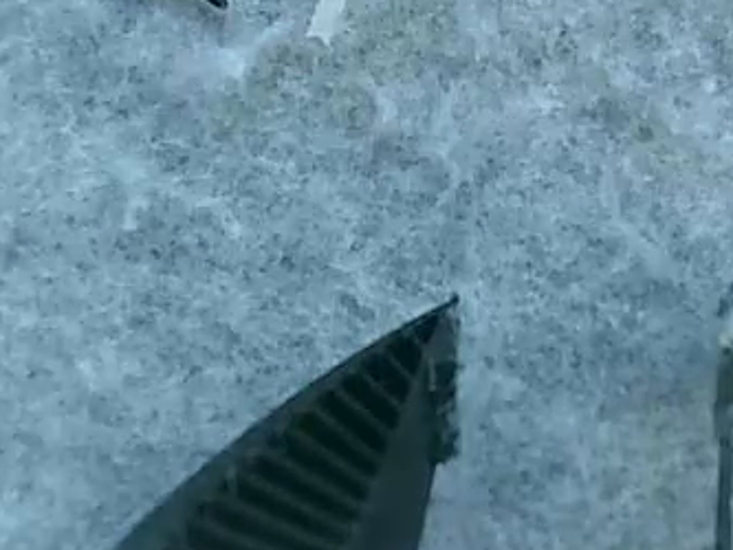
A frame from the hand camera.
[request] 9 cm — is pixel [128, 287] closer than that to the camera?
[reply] No.
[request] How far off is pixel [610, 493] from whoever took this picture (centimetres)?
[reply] 13.2 cm.
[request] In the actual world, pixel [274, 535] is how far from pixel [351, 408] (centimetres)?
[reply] 1.9 cm.
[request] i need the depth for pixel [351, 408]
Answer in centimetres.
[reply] 11.0 cm.
